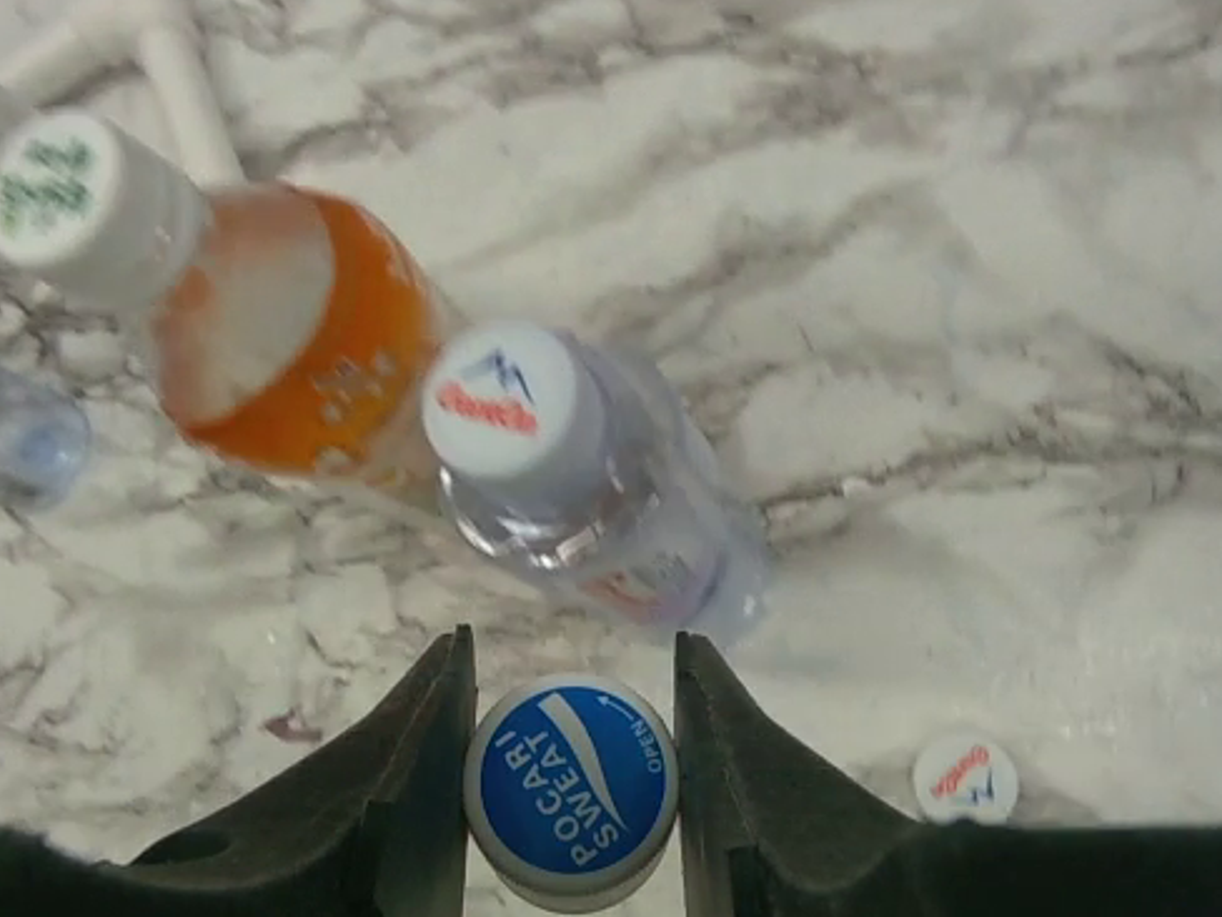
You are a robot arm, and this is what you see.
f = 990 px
(1) After turning the image a quarter turn clockwise, would the blue label @ (574,765) sit below or above the orange bottle @ (296,324)?
Solution: below
(2) If the orange bottle @ (296,324) tows the blue label @ (574,765) behind it, which way is the pair heading in the image, right or left?
Solution: left
(3) If the gripper always grabs whichever remaining object is closest to the camera, would it grab the orange bottle @ (296,324) later than the blue label @ (574,765)?
Solution: yes
(4) Reading the image line by line, starting at the top like a page of text, which of the blue label @ (574,765) or the orange bottle @ (296,324) comes later?
Solution: the blue label
